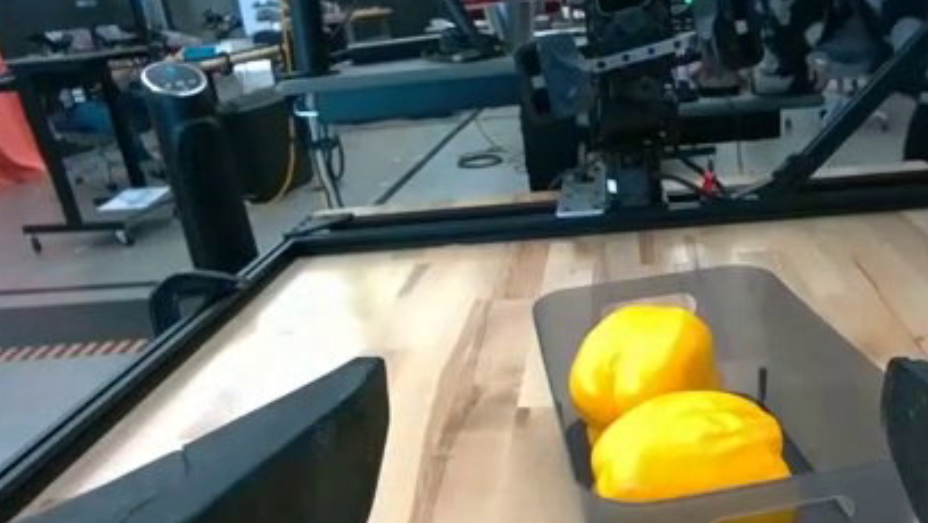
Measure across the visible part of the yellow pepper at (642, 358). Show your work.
True size: about 7.9 cm
Edges: (571, 390), (710, 329)
Apparent size = sqrt((710 - 571)^2 + (390 - 329)^2) = 152 px
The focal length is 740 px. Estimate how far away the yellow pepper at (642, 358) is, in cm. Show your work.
Distance from the camera = focal length * true size / apparent size = 740 * 7.9 / 152 = 38.5 cm
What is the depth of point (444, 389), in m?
0.495
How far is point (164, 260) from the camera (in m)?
3.561
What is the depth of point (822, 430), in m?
0.375
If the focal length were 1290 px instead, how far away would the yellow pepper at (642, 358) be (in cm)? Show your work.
Distance from the camera = focal length * true size / apparent size = 1290 * 7.9 / 152 = 67.0 cm
